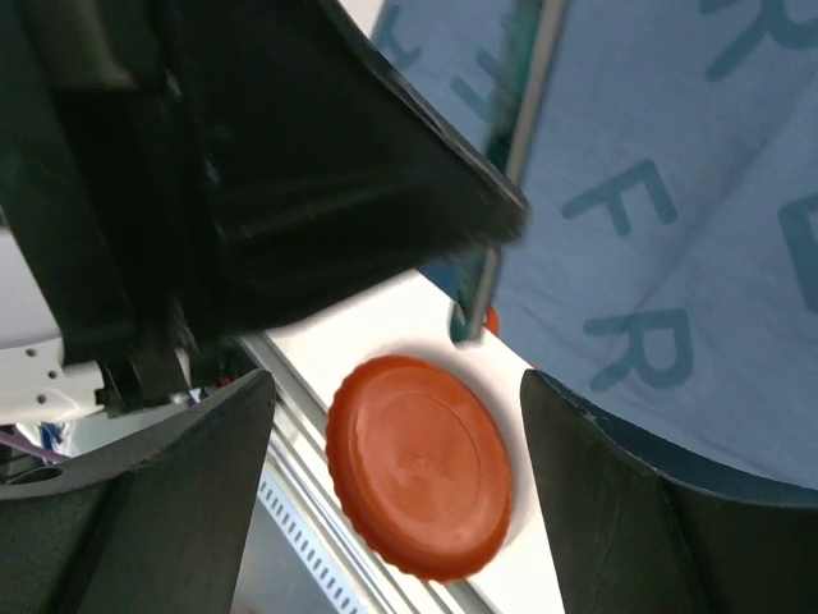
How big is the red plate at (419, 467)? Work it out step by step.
Real span ≈ 17.4 cm
Opposite edges: (367, 362), (473, 573)
Span in pixels = √((473 - 367)² + (573 - 362)²) = 236 px
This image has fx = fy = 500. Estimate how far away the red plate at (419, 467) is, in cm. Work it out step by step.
Distance = focal length × real span / span in pixels = 500 × 17.4 / 236 = 36.9 cm
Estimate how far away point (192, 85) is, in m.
0.08
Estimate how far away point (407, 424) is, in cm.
39.9
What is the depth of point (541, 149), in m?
0.31
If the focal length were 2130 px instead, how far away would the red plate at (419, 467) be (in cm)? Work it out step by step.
Distance = focal length × real span / span in pixels = 2130 × 17.4 / 236 = 157.0 cm
